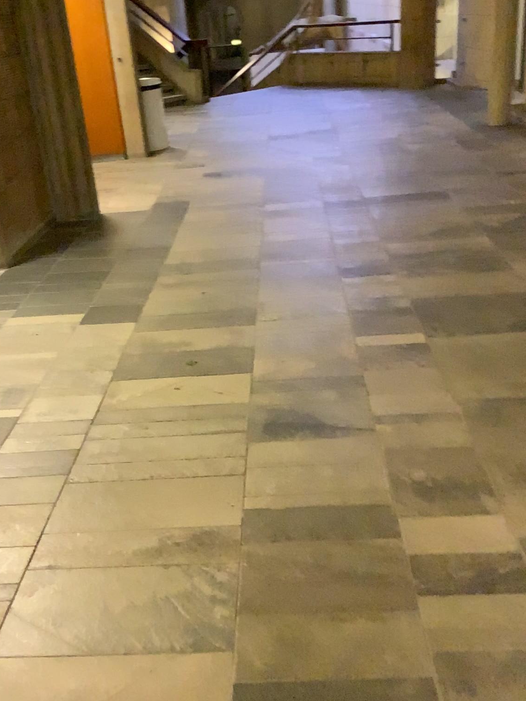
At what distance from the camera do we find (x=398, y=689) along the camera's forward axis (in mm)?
1654

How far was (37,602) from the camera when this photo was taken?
1.96 meters

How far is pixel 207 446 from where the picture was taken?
2595 mm

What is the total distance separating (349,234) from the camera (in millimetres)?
4655

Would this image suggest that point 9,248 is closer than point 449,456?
No

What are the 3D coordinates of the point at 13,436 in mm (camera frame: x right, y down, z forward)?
(-930, 318, 2737)

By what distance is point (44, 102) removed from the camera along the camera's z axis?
487 cm

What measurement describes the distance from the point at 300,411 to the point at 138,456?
2.05 ft

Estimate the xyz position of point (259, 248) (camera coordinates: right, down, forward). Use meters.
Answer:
(-0.02, -0.63, 4.56)

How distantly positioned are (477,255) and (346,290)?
874mm

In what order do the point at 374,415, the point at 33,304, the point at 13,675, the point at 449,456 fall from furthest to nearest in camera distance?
the point at 33,304
the point at 374,415
the point at 449,456
the point at 13,675

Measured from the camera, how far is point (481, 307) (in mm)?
3509

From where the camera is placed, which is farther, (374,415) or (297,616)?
(374,415)

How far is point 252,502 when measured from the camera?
230 centimetres

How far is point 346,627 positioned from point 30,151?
4.05 meters

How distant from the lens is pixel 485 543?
2.05 m

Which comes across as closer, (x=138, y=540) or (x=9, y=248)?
(x=138, y=540)

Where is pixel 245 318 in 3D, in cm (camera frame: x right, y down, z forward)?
(-9, -16, 360)

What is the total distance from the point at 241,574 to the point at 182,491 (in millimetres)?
437

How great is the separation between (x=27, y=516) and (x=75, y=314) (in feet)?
5.48

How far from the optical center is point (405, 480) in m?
2.34

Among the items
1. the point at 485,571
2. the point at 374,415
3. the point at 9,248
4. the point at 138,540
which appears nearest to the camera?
the point at 485,571

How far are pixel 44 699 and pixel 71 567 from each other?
43 cm
